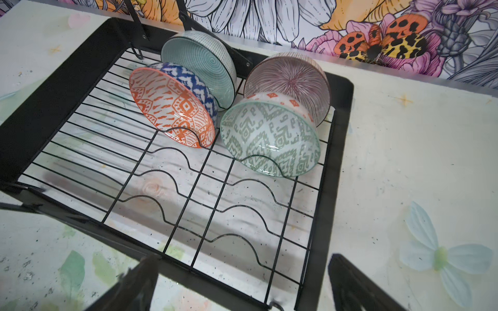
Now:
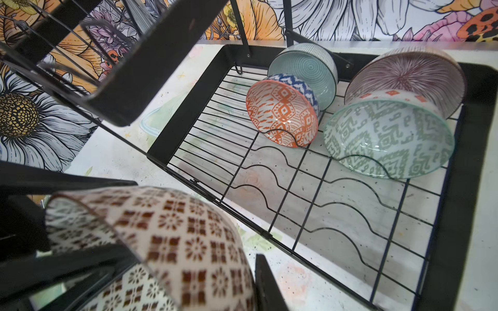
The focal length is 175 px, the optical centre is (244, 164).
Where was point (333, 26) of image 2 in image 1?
[241, 23]
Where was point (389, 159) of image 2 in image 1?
[283, 158]
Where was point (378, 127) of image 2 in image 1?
[273, 128]
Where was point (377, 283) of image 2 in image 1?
[271, 281]
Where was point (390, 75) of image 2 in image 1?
[282, 78]
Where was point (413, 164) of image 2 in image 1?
[299, 163]
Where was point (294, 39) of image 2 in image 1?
[190, 25]
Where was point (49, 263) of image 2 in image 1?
moved
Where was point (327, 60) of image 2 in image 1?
[222, 54]
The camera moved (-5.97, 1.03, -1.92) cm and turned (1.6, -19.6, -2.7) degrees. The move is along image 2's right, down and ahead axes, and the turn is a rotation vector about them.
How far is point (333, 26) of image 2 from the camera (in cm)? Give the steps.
Match in image 1: (241, 23)
Lens distortion: small, but non-square pixels can throw off triangulation
Depth ≈ 37.9 cm
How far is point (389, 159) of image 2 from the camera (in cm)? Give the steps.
Match in image 1: (283, 158)
Lens distortion: small
With the camera's turn undone = (283, 158) rotated by (-1.6, 19.6, 2.7) degrees = (354, 166)
Shift in x = 354 - 389 = -35 px
Pixels from centre = 354 - 244 = 110 px
Depth = (focal length · move right - pixels from centre · move ahead) / shift = (175 · (-5.97) - 110 · (-1.92)) / (-35) = (-1044.75 - (-211.2)) / (-35) = -833.55 / (-35) = 23.8 cm
